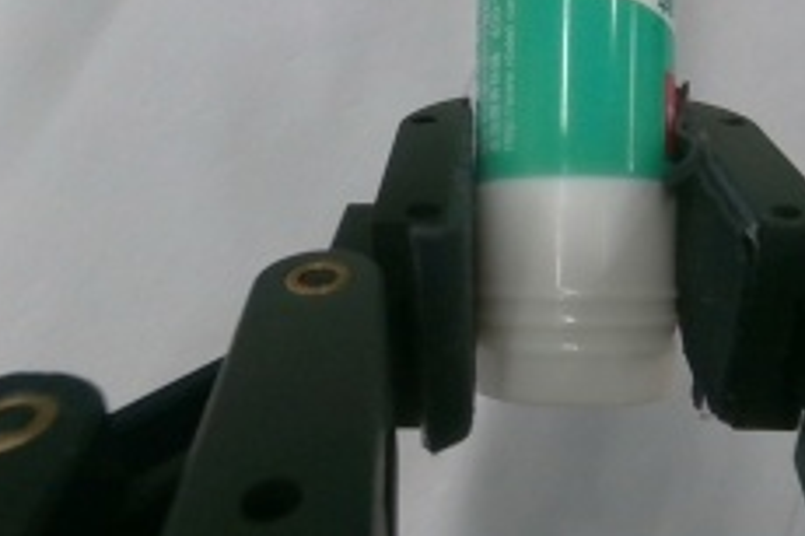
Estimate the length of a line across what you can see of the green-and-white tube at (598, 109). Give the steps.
Physical span ≈ 2.0 cm
Edges: (481, 110), (663, 109)
Span in pixels = √((663 − 481)² + (110 − 109)²) = 182 px
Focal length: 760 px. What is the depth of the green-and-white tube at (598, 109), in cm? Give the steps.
Distance from the camera = focal length × physical span / span in pixels = 760 × 2.0 / 182 = 8.4 cm
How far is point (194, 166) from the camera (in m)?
0.161
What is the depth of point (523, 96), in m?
0.080
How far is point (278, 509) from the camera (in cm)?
5.3
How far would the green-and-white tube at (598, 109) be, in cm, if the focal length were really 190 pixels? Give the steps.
Distance from the camera = focal length × physical span / span in pixels = 190 × 2.0 / 182 = 2.1 cm
